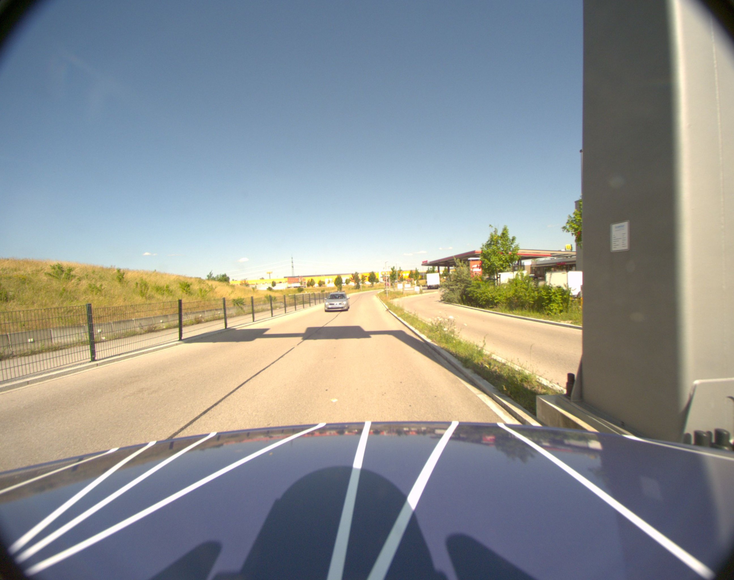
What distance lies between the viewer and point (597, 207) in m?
2.04

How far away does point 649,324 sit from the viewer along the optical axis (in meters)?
1.72

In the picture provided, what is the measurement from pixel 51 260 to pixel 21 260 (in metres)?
2.39

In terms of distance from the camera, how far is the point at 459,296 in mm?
19616

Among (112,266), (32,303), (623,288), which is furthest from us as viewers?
(112,266)

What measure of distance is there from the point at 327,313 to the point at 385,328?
28.9 feet

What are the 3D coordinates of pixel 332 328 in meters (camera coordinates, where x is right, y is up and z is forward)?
(-1.63, -1.59, 11.49)

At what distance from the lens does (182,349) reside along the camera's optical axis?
26.7 ft

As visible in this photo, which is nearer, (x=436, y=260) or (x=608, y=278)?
(x=608, y=278)

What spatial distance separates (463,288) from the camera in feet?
67.4

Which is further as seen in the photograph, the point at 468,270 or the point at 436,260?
the point at 436,260

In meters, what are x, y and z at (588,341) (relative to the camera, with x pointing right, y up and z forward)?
(1.84, -0.41, 2.16)

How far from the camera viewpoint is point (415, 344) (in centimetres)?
782

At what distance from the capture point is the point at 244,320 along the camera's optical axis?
676 inches

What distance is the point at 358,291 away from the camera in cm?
7287

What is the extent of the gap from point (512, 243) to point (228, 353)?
1628 cm

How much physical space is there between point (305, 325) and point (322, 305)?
1642 cm

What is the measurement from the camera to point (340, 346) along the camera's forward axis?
7799 mm

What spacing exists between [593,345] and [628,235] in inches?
35.7

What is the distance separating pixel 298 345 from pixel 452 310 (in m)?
11.3

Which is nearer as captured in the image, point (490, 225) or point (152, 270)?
point (490, 225)

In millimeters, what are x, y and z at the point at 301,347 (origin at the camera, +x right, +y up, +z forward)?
(-2027, -1660, 7809)

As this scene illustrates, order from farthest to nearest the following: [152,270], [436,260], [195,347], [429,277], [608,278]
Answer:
[436,260] > [429,277] > [152,270] > [195,347] > [608,278]
